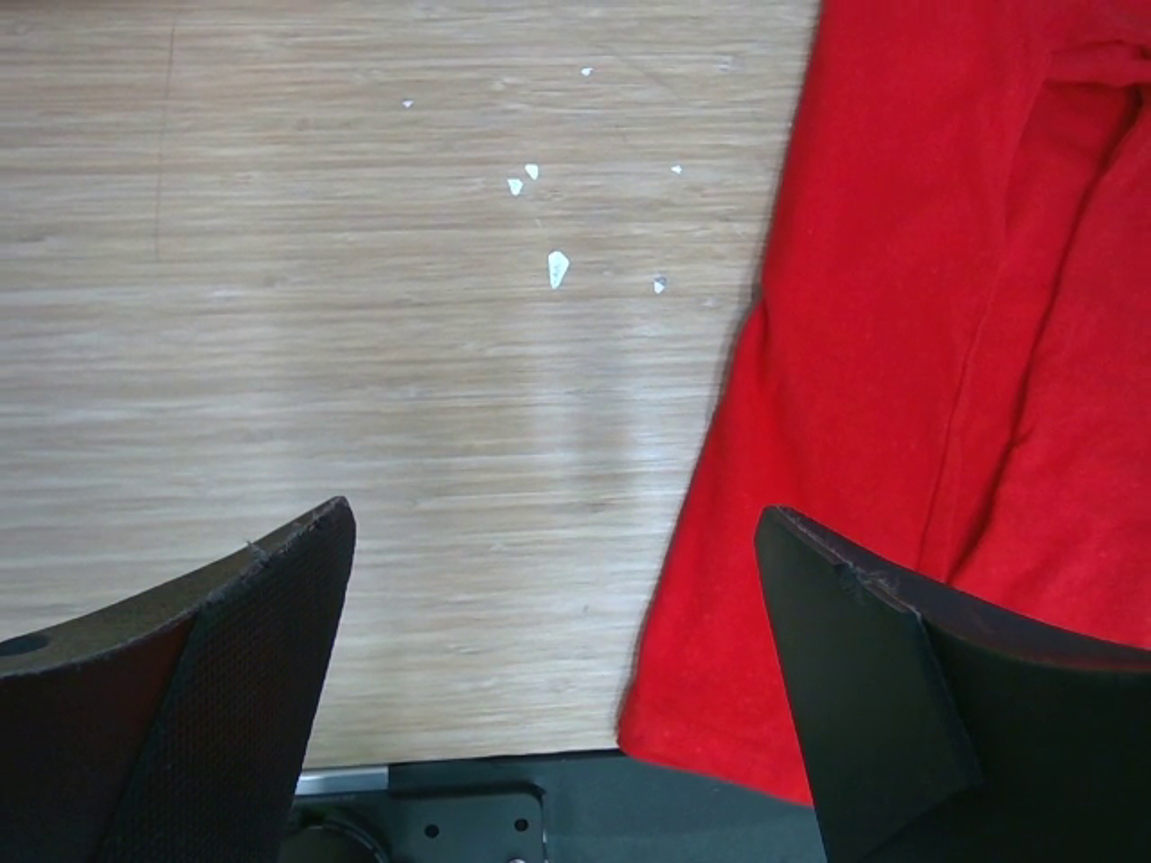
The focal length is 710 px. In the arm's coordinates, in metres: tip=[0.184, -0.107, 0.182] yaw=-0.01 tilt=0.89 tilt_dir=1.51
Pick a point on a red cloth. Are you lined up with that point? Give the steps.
Red cloth: pixel (937, 394)
Where the gripper would land if lowered straight down: (540, 479)
Offset right in the picture ≈ 0.185 m
Offset up in the picture ≈ 0.039 m
Picture right, in the arm's axes = (cos(yaw), sin(yaw)) = (cos(-0.01), sin(-0.01)) = (1.000, -0.010)
Picture up, in the arm's axes = (-sin(yaw), cos(yaw)) = (0.010, 1.000)
Move = offset right × picture right + offset up × picture up = 0.185 × (1.000, -0.010) + 0.039 × (0.010, 1.000) = (0.185, 0.037) m
New position = tip + move = (0.184, -0.107) + (0.185, 0.037) = (0.369, -0.070) m
Distance to move = √(0.185² + 0.037²) = 0.189 m
Lined up (within 0.02 m)? 0.189 ≥ 0.02, so no
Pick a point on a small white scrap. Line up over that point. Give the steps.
Small white scrap: pixel (558, 261)
Where the gripper would land if lowered straight down: (540, 479)
Offset right in the picture ≈ 0.007 m
Offset up in the picture ≈ 0.098 m
Picture right, in the arm's axes = (cos(yaw), sin(yaw)) = (cos(-0.01), sin(-0.01)) = (1.000, -0.010)
Picture up, in the arm's axes = (-sin(yaw), cos(yaw)) = (0.010, 1.000)
Move = offset right × picture right + offset up × picture up = 0.007 × (1.000, -0.010) + 0.098 × (0.010, 1.000) = (0.008, 0.098) m
New position = tip + move = (0.184, -0.107) + (0.008, 0.098) = (0.192, -0.009) m
Distance to move = √(0.008² + 0.098²) = 0.098 m
Lined up before the move (within 0.02 m)? 0.098 ≥ 0.02, so no
